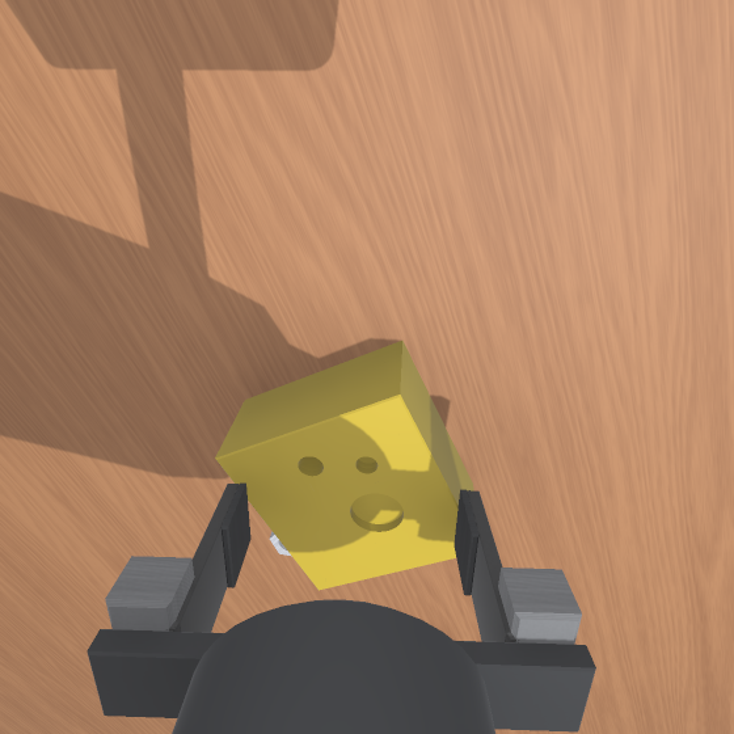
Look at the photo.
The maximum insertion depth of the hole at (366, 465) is 5 mm.
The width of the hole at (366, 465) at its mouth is 7 mm.
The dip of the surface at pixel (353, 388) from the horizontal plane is 90 degrees.
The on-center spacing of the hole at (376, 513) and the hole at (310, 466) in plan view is 27 mm.
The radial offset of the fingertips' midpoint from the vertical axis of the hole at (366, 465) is 18 mm.
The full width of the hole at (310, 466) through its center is 8 mm.
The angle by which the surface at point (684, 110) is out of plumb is 90 degrees.
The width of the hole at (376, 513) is 17 mm.
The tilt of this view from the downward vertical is 31 degrees.
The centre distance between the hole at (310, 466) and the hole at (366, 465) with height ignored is 17 mm.
